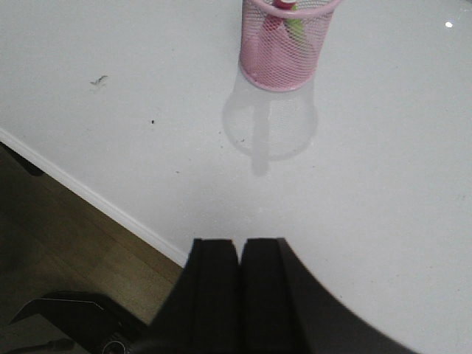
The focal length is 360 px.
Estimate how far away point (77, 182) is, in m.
0.318
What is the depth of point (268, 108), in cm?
35.6
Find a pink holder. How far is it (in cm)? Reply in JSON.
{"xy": [282, 40], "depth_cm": 30.2}
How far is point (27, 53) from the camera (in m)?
0.378
